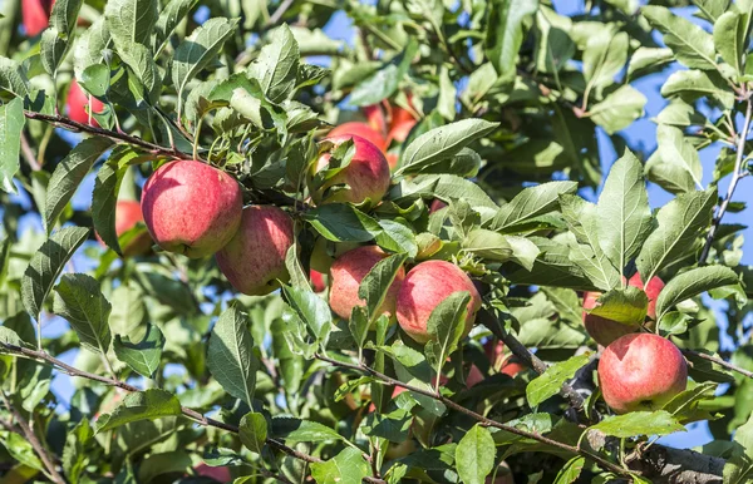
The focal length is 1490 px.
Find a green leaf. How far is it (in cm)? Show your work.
Location: (624, 211)
Edge pixels: (619, 268), (628, 151)
Size in pixels = sqrt((628 - 619)**2 + (268 - 151)**2) = 117 px
True size ~ 9.1 cm
Distance = focal length * true size / size in pixels = 1490 * 9.1 / 117 = 115.9 cm
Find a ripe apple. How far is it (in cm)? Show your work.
Location: (192, 207)
Edge pixels: (143, 189), (239, 225)
Size in pixels = sqrt((239 - 143)**2 + (225 - 189)**2) = 103 px
True size ~ 7.7 cm
Distance = focal length * true size / size in pixels = 1490 * 7.7 / 103 = 111.4 cm
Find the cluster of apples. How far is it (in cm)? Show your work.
Location: (635, 357)
Edge pixels: (628, 281), (653, 409)
Size in pixels = sqrt((653 - 628)**2 + (409 - 281)**2) = 130 px
True size ~ 9.9 cm
Distance = focal length * true size / size in pixels = 1490 * 9.9 / 130 = 113.5 cm
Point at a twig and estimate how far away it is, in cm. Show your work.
Location: (480, 416)
Edge pixels: (316, 354), (628, 472)
Size in pixels = sqrt((628 - 316)**2 + (472 - 354)**2) = 334 px
True size ~ 24.8 cm
Distance = focal length * true size / size in pixels = 1490 * 24.8 / 334 = 110.6 cm
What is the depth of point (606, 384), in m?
1.138
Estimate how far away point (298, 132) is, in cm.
115.1
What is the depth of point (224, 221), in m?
1.134
